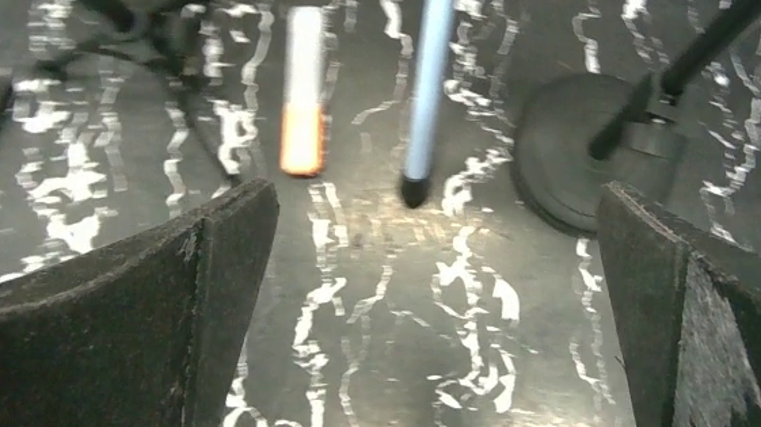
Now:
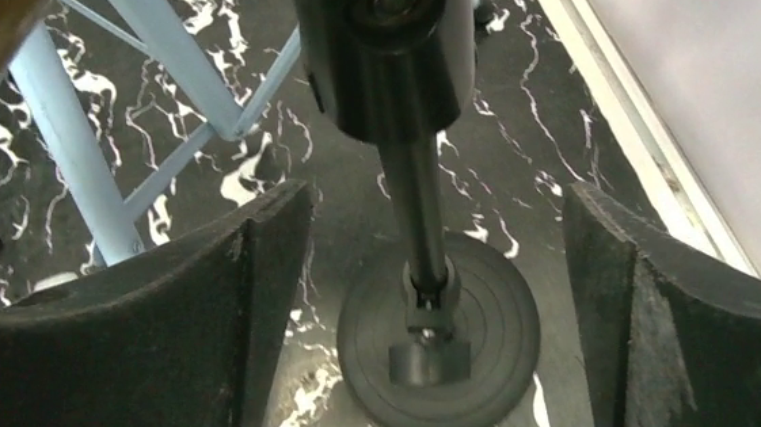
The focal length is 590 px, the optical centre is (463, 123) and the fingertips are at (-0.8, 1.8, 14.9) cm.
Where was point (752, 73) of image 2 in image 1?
out of view
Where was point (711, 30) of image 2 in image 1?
out of view
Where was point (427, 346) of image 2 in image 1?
[657, 130]
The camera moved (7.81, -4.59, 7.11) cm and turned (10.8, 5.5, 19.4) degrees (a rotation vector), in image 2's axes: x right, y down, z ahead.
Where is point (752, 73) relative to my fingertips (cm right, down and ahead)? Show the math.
Same point in image 1: out of view, so can't triangulate
Estimated depth ≈ 31.9 cm
Right of the camera = (x − centre x) × depth ÷ focal length = (752 − 463) × 31.9 ÷ 590 = 15.6 cm
Down from the camera = (y − centre y) × depth ÷ focal length = (73 − 123) × 31.9 ÷ 590 = -2.7 cm
Offset = (right, down, depth) − fingertips = (15.6, -2.7, 31.9) − (-0.8, 1.8, 14.9) = (16.4, -4.5, 17.0) cm
If I closed now, would that point be between the fingertips? no
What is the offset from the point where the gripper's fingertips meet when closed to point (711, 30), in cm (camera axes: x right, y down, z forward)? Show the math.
Same point in image 1: out of view, so can't triangulate
Estimated depth ≈ 34.0 cm
Right of the camera = (x − centre x) × depth ÷ focal length = (711 − 463) × 34.0 ÷ 590 = 14.3 cm
Down from the camera = (y − centre y) × depth ÷ focal length = (30 − 123) × 34.0 ÷ 590 = -5.4 cm
Offset = (right, down, depth) − fingertips = (14.3, -5.4, 34.0) − (-0.8, 1.8, 14.9) = (15.1, -7.2, 19.1) cm
If I closed now, would that point be between the fingertips? no
